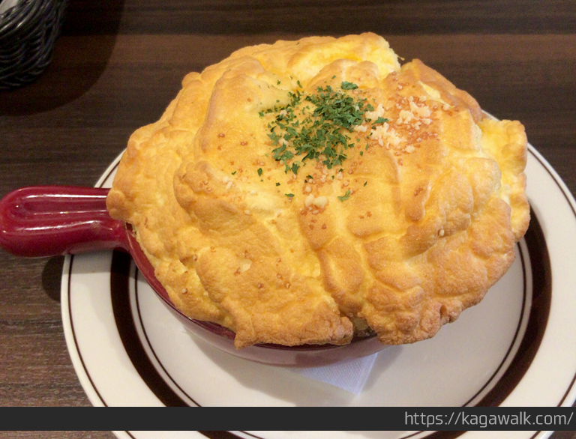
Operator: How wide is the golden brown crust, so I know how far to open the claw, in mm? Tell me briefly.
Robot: Width-wise, the golden brown crust comes in at 172 millimeters.
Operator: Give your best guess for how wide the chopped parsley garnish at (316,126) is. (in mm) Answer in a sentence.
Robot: The true width of the chopped parsley garnish at (316,126) is 39 millimeters.
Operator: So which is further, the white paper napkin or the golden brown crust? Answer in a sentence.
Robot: Between the white paper napkin and the golden brown crust, the greater distance from the camera belongs to the white paper napkin.
